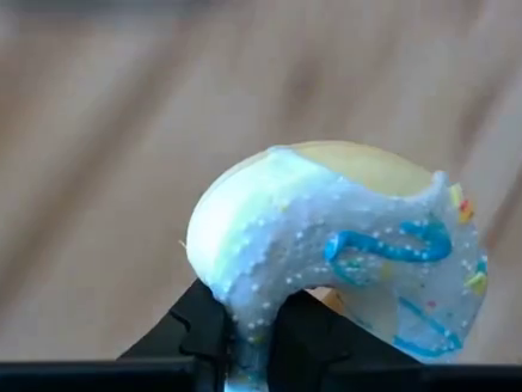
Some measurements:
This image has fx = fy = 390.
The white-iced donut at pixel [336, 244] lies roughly 4 cm from the fingertips.
